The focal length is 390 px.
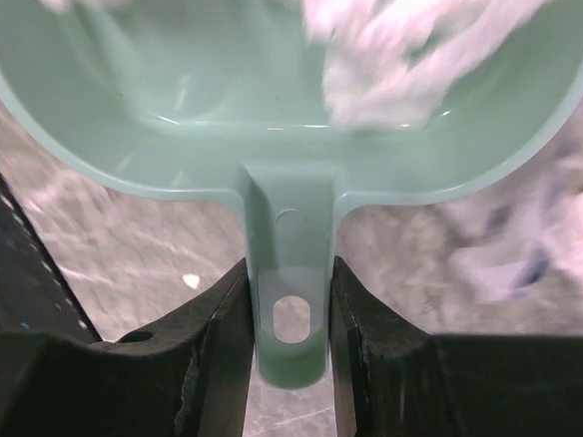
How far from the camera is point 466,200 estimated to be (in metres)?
0.200

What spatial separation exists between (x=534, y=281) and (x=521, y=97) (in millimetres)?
147

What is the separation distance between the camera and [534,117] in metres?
0.099

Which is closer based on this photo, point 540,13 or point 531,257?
point 540,13

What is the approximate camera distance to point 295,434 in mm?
263

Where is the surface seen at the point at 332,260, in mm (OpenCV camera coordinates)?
(13, 13, 118)

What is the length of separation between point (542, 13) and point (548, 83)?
0.068 ft

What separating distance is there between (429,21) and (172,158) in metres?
0.084

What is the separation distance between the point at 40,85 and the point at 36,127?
1.4 cm

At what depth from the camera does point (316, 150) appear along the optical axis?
0.401 feet

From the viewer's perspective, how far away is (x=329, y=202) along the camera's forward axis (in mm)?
111

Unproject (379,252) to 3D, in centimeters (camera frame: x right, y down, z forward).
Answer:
(4.9, 1.9, 21.4)

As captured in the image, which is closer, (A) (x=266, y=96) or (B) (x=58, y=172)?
(A) (x=266, y=96)

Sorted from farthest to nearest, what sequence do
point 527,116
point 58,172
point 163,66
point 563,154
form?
point 58,172, point 563,154, point 163,66, point 527,116

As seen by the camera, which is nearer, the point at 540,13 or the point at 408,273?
the point at 540,13

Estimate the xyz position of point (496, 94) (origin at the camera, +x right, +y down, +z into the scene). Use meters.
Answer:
(0.060, -0.037, 0.112)

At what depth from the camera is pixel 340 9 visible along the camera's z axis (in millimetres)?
108

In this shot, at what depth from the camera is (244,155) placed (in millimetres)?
120

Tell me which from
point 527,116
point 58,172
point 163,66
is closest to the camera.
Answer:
point 527,116

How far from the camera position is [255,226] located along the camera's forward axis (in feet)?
0.376

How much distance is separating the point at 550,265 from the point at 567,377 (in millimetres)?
214

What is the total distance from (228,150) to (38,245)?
0.558ft

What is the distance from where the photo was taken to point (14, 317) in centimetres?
24.5
